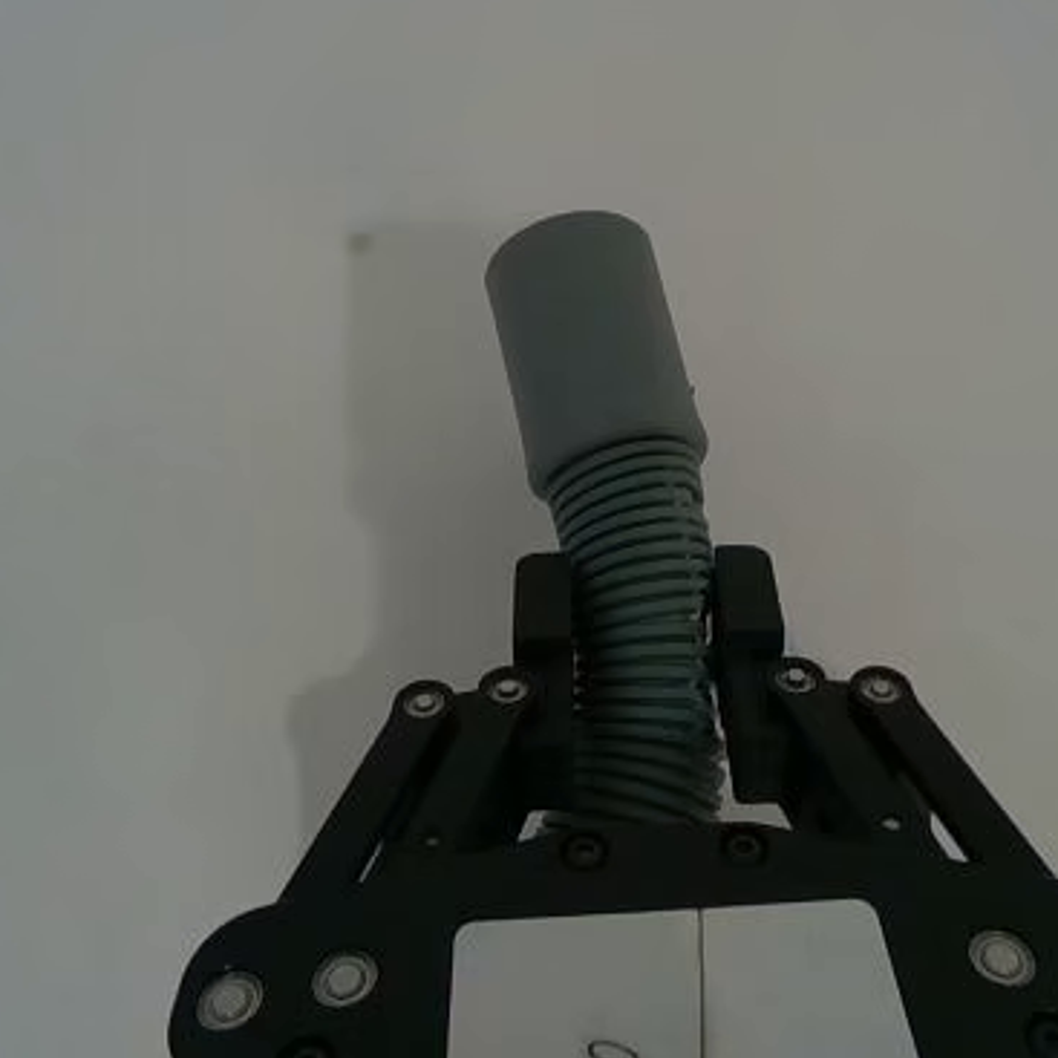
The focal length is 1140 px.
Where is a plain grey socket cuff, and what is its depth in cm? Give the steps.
Position in the image: (598, 335)
Edge pixels: (507, 367), (672, 328)
Apparent span = sqrt((672 - 507)^2 + (367 - 328)^2) = 170 px
Real span: about 2.6 cm
Distance from the camera = focal length * real span / apparent span = 1140 * 2.6 / 170 = 17.4 cm
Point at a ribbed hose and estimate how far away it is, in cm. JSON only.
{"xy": [644, 609], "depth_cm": 16.1}
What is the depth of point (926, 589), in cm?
19.6
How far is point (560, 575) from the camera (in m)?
0.164
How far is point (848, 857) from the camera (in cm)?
11.4
